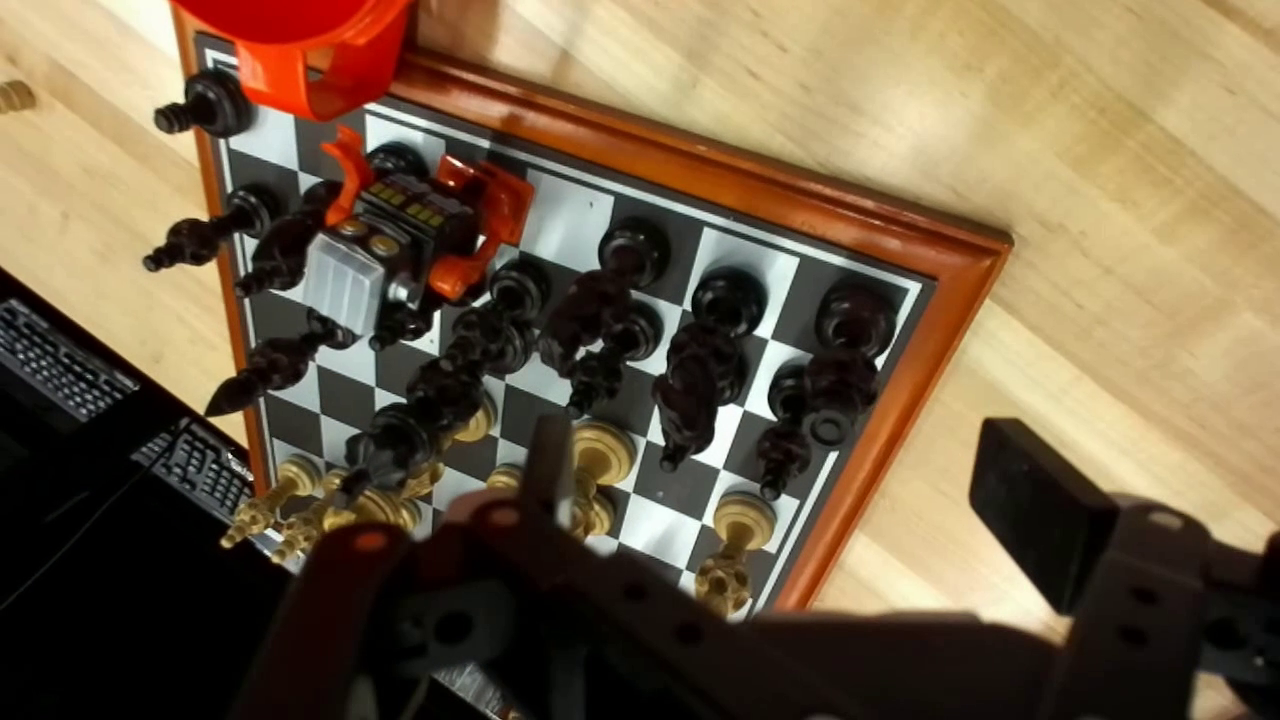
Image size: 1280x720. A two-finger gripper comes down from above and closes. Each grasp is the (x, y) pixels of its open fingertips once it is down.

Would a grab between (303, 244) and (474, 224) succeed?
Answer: Yes

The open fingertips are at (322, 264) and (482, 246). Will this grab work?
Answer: Yes

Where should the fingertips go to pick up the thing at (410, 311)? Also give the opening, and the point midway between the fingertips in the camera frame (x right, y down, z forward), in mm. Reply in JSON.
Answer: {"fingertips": [[316, 157], [465, 354]], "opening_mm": 86, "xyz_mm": [-90, -37, 268]}

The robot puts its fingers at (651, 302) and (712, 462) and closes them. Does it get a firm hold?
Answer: Yes

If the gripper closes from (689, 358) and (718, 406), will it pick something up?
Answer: No

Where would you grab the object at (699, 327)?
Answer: [[633, 352], [764, 409]]

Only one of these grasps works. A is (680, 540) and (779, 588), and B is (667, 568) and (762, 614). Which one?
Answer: A

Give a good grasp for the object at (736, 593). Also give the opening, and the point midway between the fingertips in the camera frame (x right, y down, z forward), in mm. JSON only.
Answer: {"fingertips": [[673, 554], [813, 520]], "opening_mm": 83, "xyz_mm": [48, 88, 363]}

